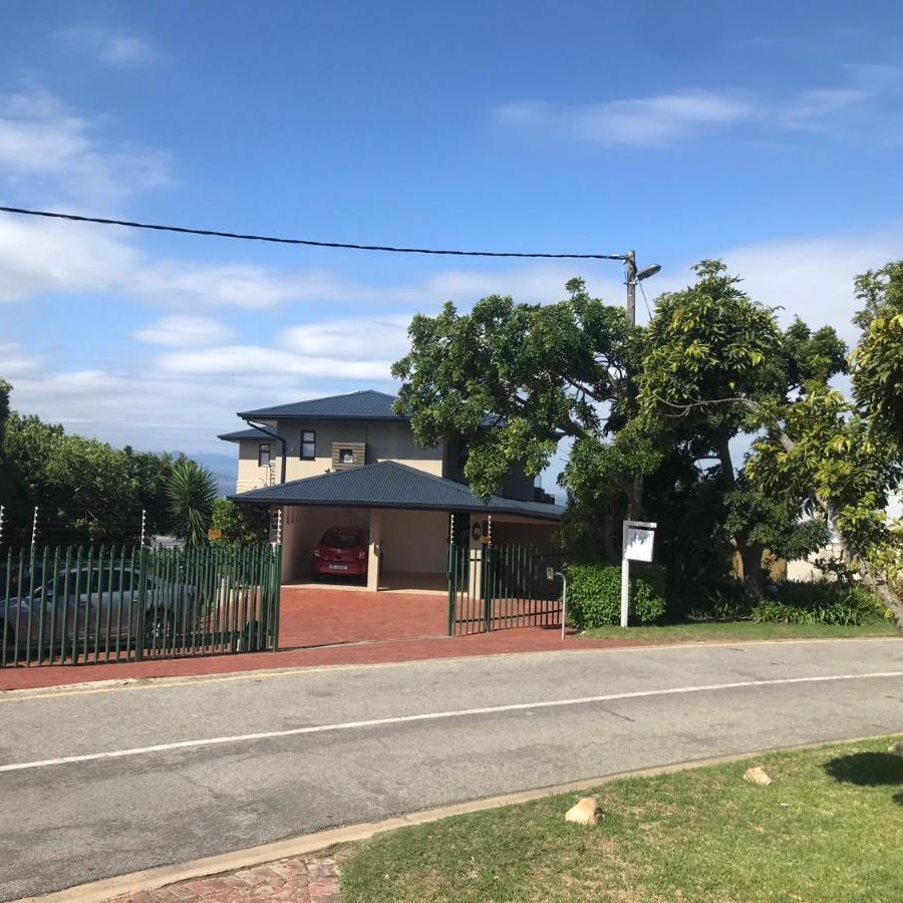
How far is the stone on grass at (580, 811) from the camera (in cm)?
646.5
